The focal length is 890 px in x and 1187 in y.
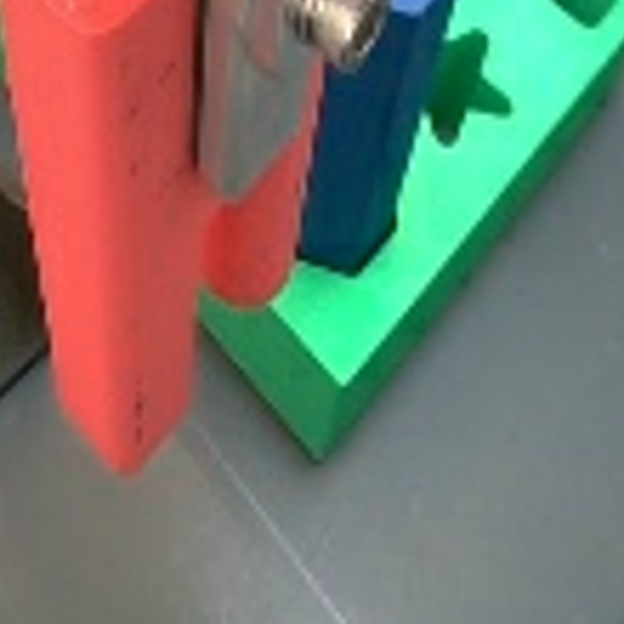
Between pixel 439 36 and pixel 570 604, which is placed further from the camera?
pixel 570 604

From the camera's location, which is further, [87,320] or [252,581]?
[252,581]

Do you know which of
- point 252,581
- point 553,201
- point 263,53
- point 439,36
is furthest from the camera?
point 553,201

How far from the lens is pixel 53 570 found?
32.9 centimetres

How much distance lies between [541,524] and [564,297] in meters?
0.084

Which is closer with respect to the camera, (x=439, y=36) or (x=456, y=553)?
(x=439, y=36)

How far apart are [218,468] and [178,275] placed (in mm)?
208

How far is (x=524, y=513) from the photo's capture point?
374 mm

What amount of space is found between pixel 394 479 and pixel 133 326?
23.2cm

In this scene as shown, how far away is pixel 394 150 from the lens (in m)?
0.309

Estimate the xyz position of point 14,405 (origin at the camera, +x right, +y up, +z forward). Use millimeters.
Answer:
(-122, -29, 352)

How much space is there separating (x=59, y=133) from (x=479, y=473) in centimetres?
28.4

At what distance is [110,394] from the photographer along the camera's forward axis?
0.536 feet

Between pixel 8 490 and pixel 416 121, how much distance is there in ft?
0.612

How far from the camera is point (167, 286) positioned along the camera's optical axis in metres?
0.154

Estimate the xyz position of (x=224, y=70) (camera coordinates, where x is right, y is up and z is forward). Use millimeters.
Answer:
(-12, 25, 122)

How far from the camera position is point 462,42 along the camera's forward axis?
0.411m

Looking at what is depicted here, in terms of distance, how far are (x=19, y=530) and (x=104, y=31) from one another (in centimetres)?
25.9

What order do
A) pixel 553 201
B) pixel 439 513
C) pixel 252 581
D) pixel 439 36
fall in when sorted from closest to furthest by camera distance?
pixel 439 36
pixel 252 581
pixel 439 513
pixel 553 201

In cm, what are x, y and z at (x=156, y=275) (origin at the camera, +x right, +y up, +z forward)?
(-2.7, 0.5, 14.9)

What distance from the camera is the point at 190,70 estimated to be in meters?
0.126

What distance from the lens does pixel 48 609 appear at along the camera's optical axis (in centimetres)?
32.3

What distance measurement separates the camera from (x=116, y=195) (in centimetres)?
12.6
